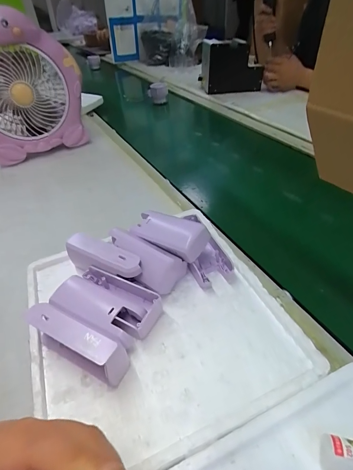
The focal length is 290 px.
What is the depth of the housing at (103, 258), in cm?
35.1
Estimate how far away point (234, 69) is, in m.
0.91
